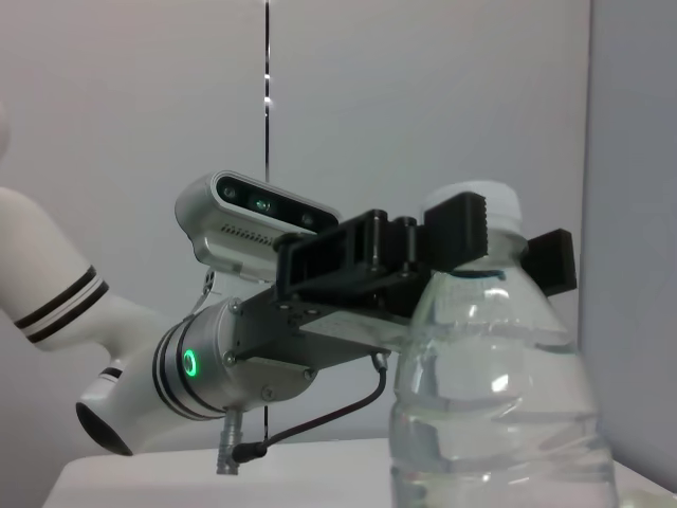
The real-world distance between the spot at <657, 305> and the spot at <487, 80> is approximately 12.9 inches.
The estimated depth of the spot at <657, 305> from the camera is 27.2 inches.
As far as I can tell, the spot at <438, 19> is 30.5 inches from the camera.
